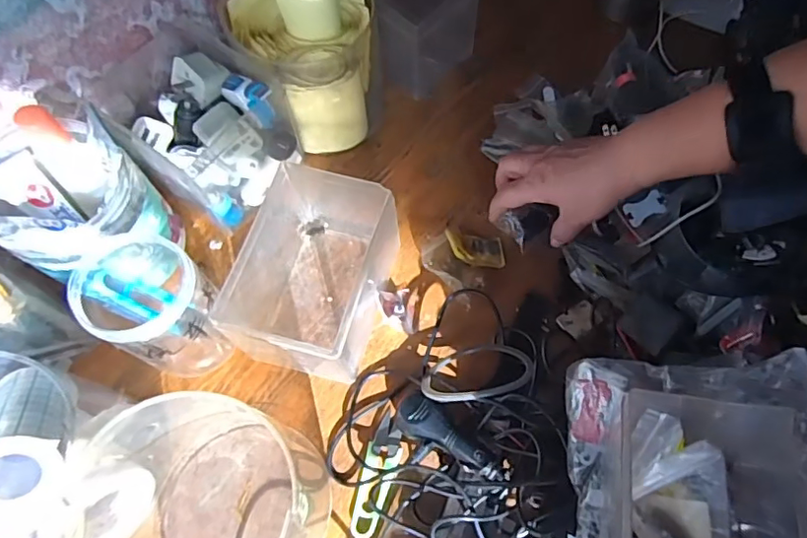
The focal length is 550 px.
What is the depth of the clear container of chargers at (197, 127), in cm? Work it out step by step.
Edges: (113, 68), (260, 206)
Real size ≈ 17.0 cm
Size in the image = sqrt((260 - 113)^2 + (206 - 68)^2) = 202 px
Distance from the camera = focal length * real size / size in the image = 550 * 17.0 / 202 = 46.3 cm
